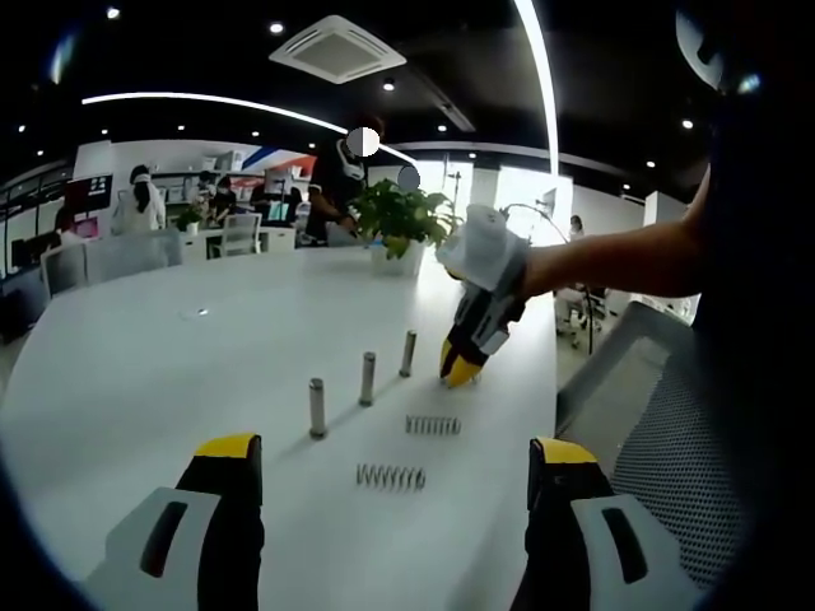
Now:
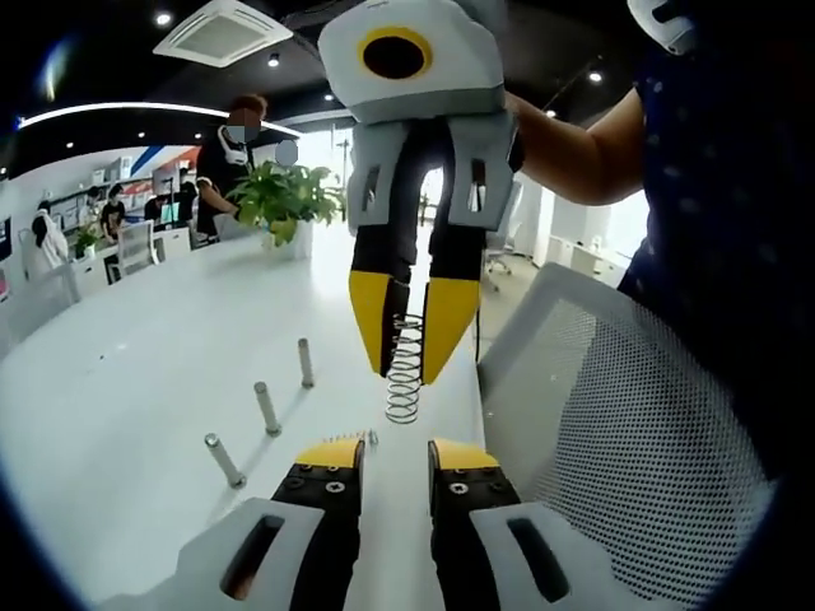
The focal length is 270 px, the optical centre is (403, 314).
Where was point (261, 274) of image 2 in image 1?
[369, 281]
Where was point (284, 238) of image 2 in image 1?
[396, 253]
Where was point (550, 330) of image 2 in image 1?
[627, 363]
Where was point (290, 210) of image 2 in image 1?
[405, 228]
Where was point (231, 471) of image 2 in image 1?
[318, 422]
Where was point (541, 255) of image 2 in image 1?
hidden
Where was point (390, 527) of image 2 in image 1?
[450, 504]
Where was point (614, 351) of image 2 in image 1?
[678, 381]
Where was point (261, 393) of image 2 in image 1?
[369, 362]
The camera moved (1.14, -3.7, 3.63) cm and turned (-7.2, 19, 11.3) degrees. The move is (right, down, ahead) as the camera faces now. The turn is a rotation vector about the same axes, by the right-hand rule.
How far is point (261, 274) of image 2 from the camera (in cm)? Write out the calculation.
Same point in image 1: (369, 281)
Lens distortion: too large to triangulate
Depth by eye ≈ 66.1 cm
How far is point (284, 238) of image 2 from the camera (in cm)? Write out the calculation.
Same point in image 1: (396, 253)
Lens distortion: too large to triangulate
Depth by eye ≈ 73.0 cm
